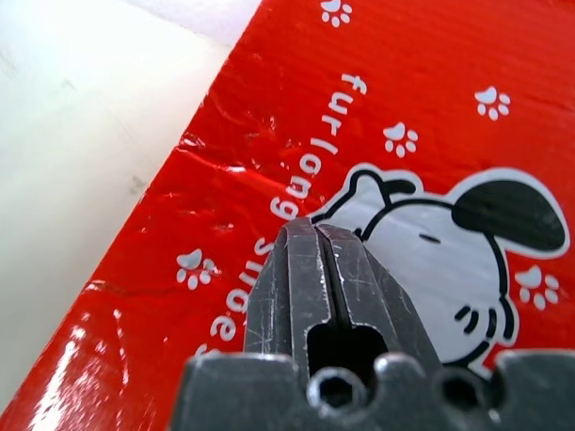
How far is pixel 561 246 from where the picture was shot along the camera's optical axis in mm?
106

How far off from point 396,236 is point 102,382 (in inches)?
3.47

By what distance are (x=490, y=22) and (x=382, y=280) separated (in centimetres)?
10.9

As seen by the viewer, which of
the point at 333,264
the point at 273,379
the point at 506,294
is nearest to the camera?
the point at 273,379

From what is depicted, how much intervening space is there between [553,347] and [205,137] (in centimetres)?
11.4

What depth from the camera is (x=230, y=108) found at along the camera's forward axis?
0.117 meters

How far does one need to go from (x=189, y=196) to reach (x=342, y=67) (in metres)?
0.064

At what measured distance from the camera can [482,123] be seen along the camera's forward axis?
117mm

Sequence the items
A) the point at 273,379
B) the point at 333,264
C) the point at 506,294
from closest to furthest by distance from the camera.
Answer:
1. the point at 273,379
2. the point at 333,264
3. the point at 506,294

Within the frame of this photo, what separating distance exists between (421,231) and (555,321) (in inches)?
1.68

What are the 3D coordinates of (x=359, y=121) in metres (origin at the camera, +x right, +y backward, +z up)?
(0.023, -0.118, 0.030)

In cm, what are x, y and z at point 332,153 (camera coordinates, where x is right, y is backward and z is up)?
(1.4, -11.6, 1.9)

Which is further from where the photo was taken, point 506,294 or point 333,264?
point 506,294

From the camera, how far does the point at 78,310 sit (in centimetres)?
9.9

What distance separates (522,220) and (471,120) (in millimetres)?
34

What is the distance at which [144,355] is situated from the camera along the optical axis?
3.79 inches

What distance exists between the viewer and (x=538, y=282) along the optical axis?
10.3 cm

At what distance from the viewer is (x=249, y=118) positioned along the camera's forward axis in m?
0.117

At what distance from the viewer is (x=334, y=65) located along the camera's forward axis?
0.121m

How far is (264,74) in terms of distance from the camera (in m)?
0.121

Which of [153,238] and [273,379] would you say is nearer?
[273,379]

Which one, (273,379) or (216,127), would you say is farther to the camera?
(216,127)

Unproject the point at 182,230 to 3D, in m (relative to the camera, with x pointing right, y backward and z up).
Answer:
(-0.030, -0.107, -0.004)
